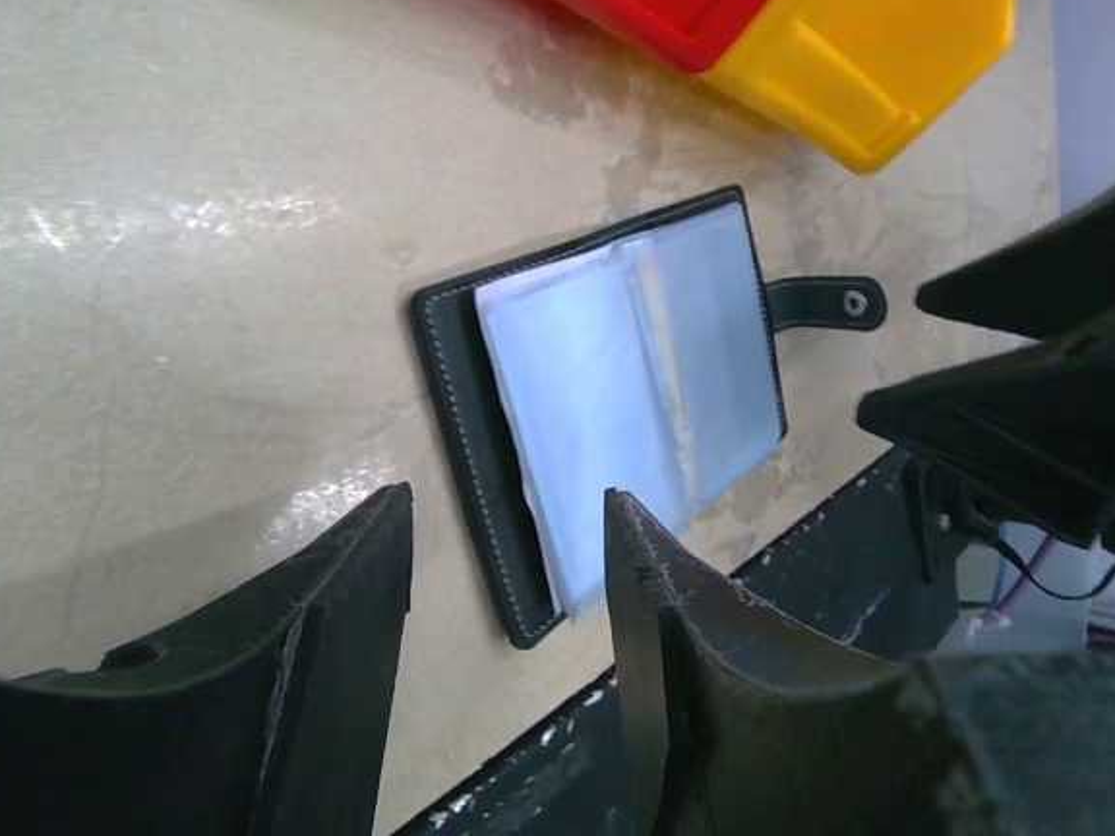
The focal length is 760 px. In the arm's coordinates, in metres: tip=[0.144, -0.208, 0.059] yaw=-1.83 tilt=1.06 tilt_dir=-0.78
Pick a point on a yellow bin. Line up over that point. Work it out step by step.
Yellow bin: pixel (893, 12)
Spot straight below the gripper: (376, 479)
Offset right in the image ≈ 0.202 m
Offset up in the image ≈ 0.171 m
Image right, in the arm's axes = (cos(yaw), sin(yaw)) = (cos(-1.83), sin(-1.83)) = (-0.256, -0.967)
Image up, in the arm's axes = (-sin(yaw), cos(yaw)) = (0.967, -0.256)
Move = offset right * image right + offset up * image up = 0.202 * (-0.256, -0.967) + 0.171 * (0.967, -0.256) = (0.114, -0.239) m
Target = tip + move = (0.144, -0.208) + (0.114, -0.239) = (0.258, -0.447) m
Distance to move = sqrt(0.114^2 + (-0.239)^2) = 0.265 m
Lined up before the move (within 0.02 m)? 0.265 >= 0.02, so no
